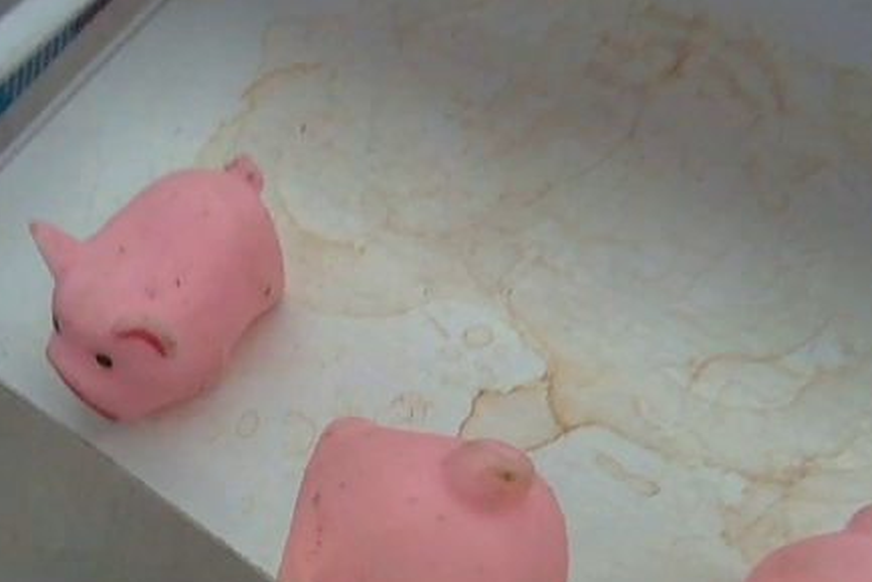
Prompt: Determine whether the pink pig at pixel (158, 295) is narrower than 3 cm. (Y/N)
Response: N

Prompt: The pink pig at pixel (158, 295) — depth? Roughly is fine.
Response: 13 cm

